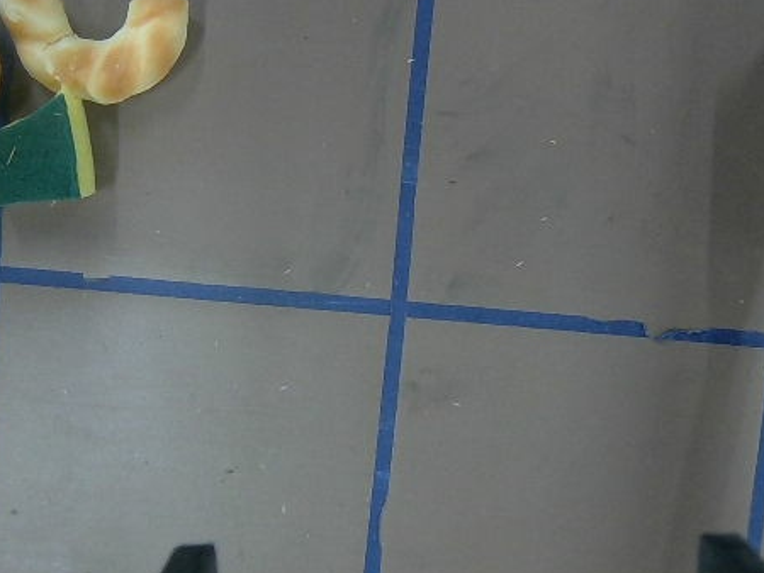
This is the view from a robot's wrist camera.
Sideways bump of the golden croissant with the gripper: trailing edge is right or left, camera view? right
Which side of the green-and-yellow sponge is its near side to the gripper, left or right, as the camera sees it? right
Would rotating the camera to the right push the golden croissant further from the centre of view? yes
